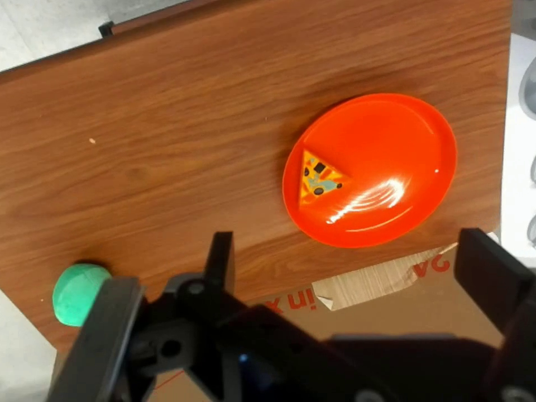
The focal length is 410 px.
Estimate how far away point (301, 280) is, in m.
0.543
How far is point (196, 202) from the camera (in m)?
0.451
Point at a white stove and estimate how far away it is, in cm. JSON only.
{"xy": [516, 215], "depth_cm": 94.0}
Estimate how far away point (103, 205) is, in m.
0.435
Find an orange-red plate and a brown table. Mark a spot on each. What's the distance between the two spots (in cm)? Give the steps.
Orange-red plate: pixel (391, 133), depth ≈ 43.2 cm
Brown table: pixel (151, 123), depth ≈ 39.3 cm
Gap across the image ≈ 24.1 cm
Depth gap = 43.2 − 39.3 = 3.9 cm
Distance = √(gap across the image² + depth gap²) = √(24.1² + 3.9²) = 24.4 cm
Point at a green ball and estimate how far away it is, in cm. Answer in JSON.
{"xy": [76, 298], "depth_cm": 43.0}
